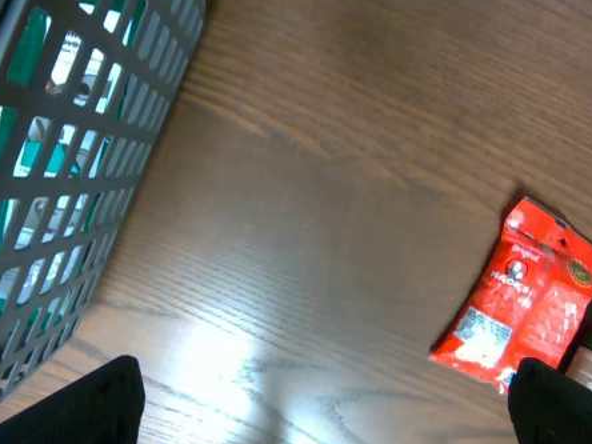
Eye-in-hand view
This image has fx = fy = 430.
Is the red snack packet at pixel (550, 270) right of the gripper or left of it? right
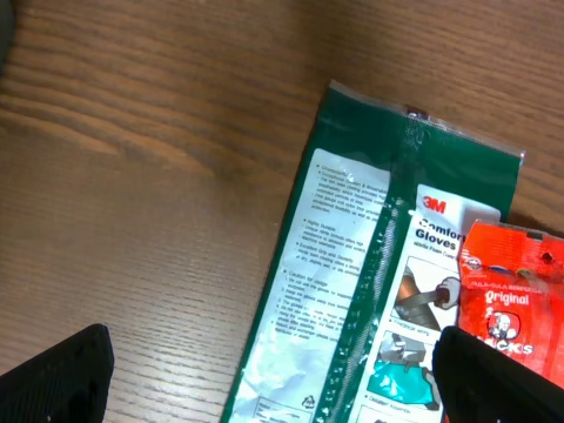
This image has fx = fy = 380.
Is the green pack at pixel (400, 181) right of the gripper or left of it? right
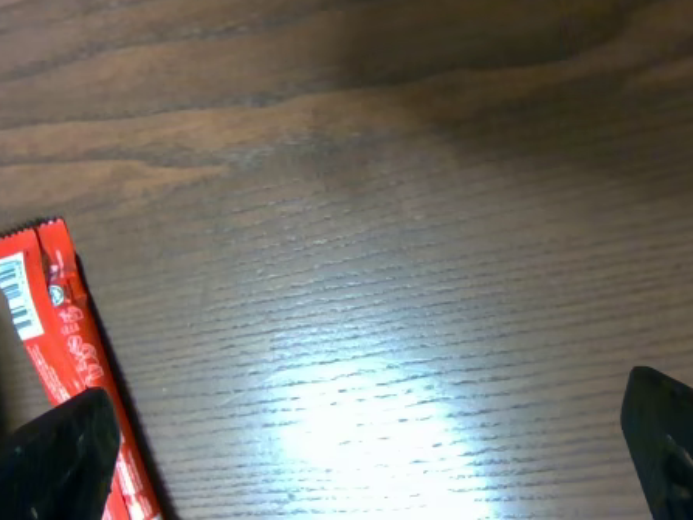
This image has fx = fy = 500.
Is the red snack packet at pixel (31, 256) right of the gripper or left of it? left
